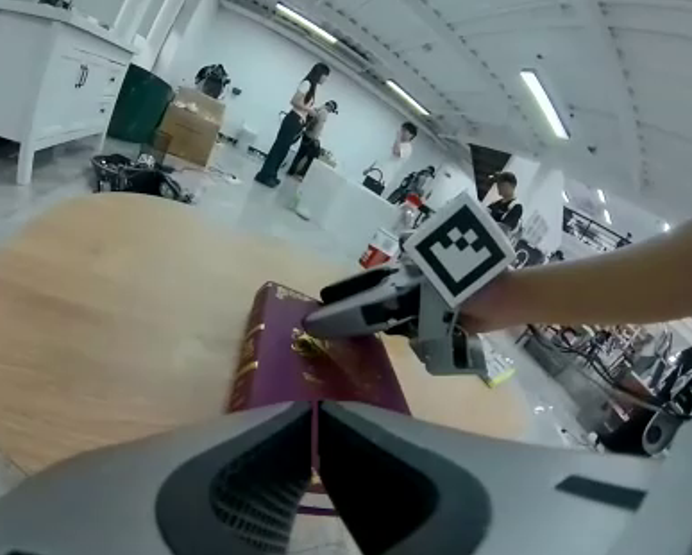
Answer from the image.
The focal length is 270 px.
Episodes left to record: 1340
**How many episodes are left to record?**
1340 episodes

**Under 0.09 metres from the camera, the book seen at (x=285, y=362)? Format: JSON**
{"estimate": false}

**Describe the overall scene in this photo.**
A gripper camera looks over a light wooden table in a bright, white-walled workshop. Another hand-held device with a black-and-white square marker is on the table's far side, with a person's arm reaching in from the right. Several people, boxes and pieces of equipment are in the background.

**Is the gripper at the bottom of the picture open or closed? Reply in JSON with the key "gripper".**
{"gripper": "closed"}

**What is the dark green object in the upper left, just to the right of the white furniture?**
A bin

